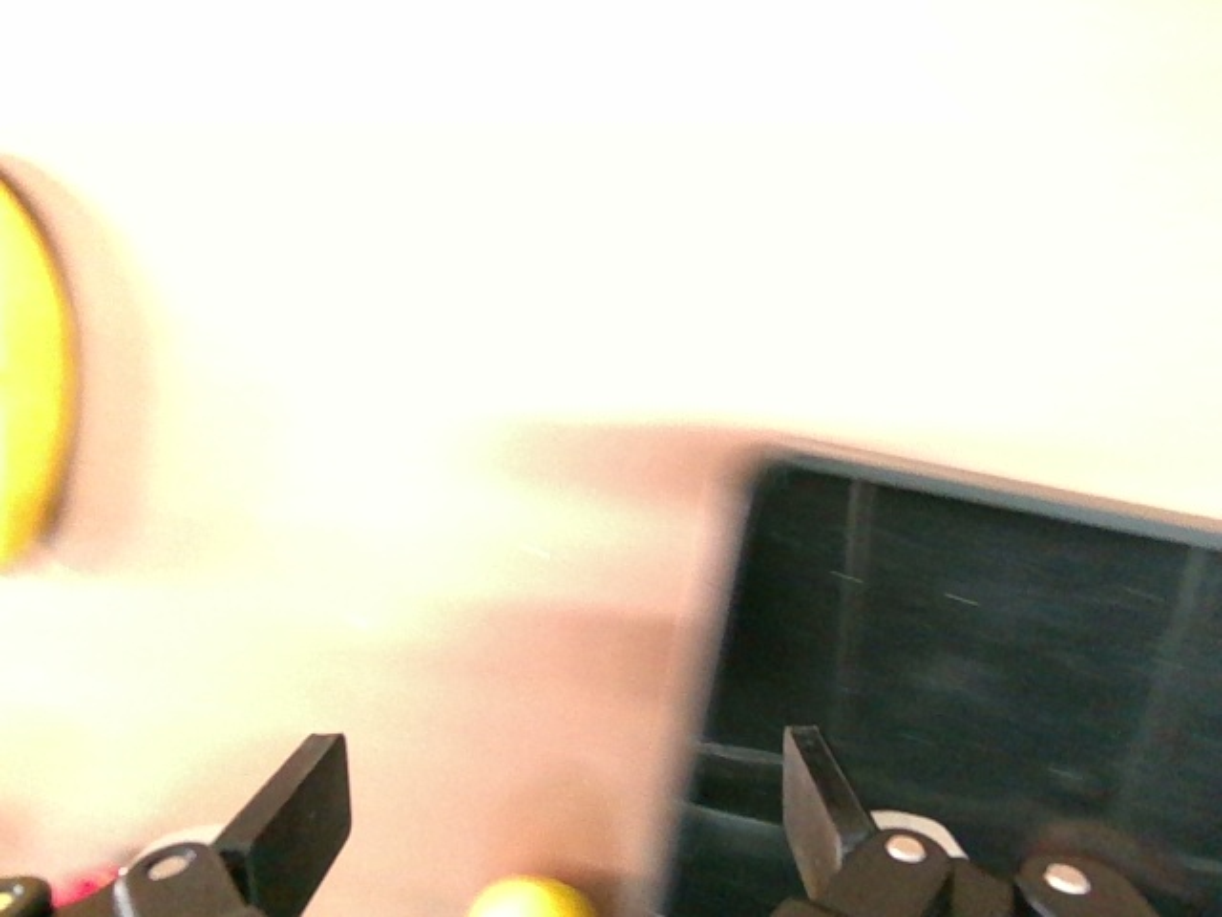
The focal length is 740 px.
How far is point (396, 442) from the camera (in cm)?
30.4
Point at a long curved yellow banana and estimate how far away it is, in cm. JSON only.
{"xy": [35, 314], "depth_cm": 29.6}
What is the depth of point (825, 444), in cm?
27.9
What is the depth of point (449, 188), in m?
0.281
